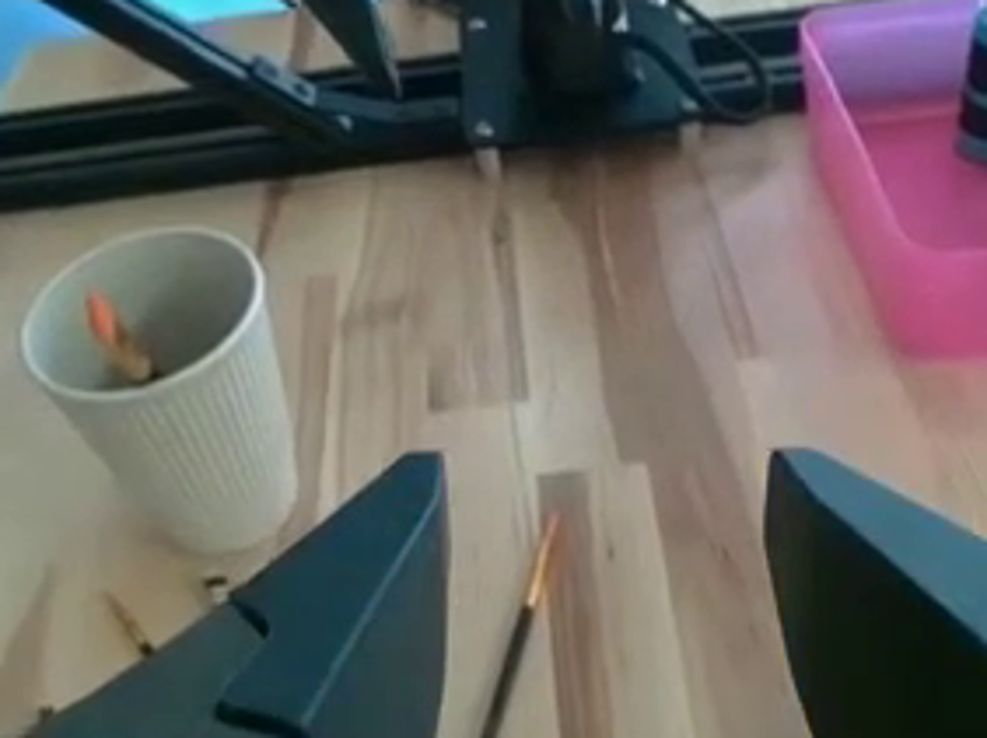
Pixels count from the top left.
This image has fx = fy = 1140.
camera depth of the ribbed white cup near (x=176, y=382): 359 mm
the ribbed white cup near (x=176, y=382) est. width: 75 mm
the ribbed white cup near (x=176, y=382) tip-to-tip length: 122 mm
